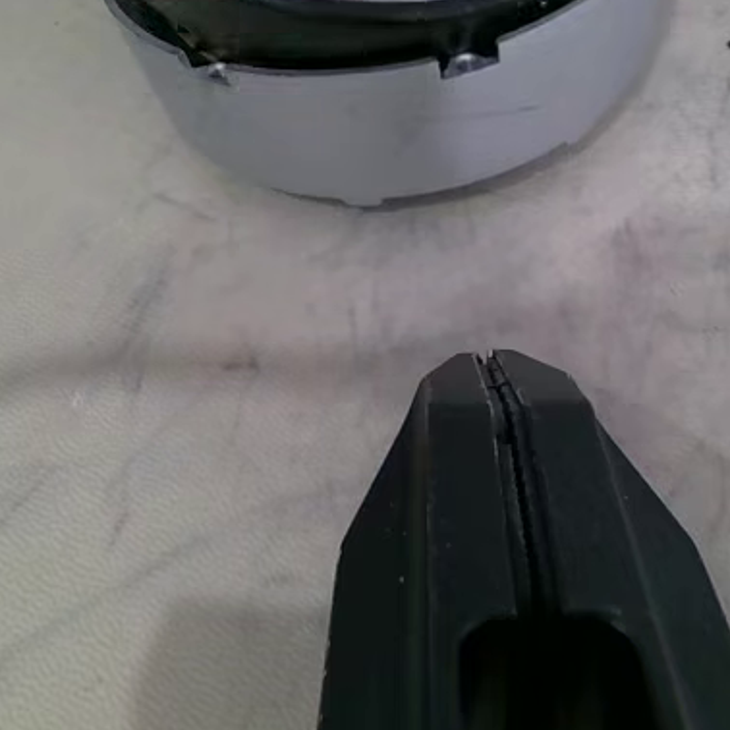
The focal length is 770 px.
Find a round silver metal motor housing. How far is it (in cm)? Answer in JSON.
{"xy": [427, 39], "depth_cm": 9.6}
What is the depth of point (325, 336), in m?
0.11
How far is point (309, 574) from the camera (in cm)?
9.2
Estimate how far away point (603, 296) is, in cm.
10.7
